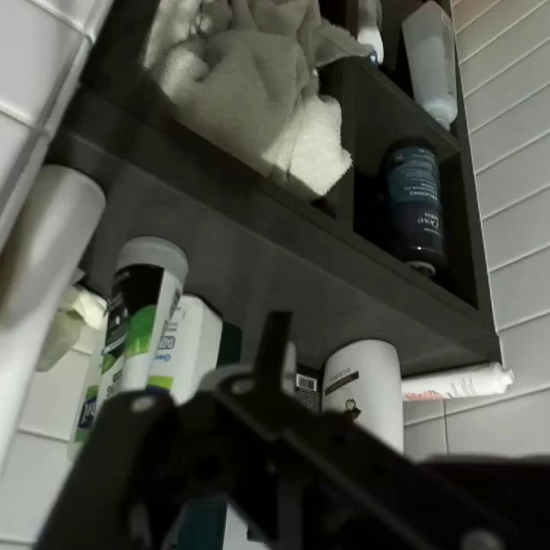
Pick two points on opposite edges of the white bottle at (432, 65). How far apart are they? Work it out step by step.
Real size: about 6.2 cm
Opposite edges: (410, 69), (453, 62)
Size in pixels = sqrt((453 - 410)^2 + (69 - 62)^2) = 44 px
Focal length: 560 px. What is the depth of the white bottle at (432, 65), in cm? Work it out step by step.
Distance = focal length * real size / size in pixels = 560 * 6.2 / 44 = 78.9 cm
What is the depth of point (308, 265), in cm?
41.0
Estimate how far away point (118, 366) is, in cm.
35.0
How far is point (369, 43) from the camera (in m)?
0.752
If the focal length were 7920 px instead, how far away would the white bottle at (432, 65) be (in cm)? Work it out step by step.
Distance = focal length * real size / size in pixels = 7920 * 6.2 / 44 = 1116.0 cm
